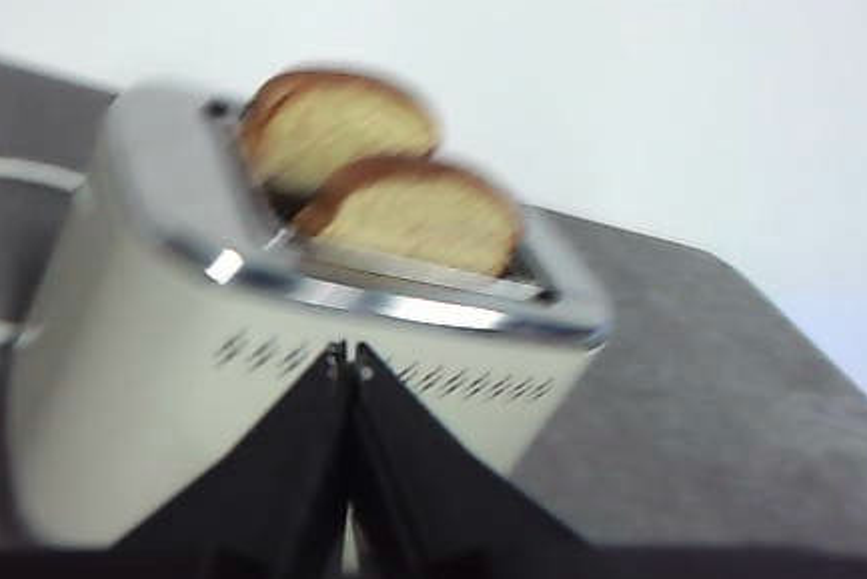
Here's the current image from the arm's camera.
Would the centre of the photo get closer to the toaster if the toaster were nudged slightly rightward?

yes

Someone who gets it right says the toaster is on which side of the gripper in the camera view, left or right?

left

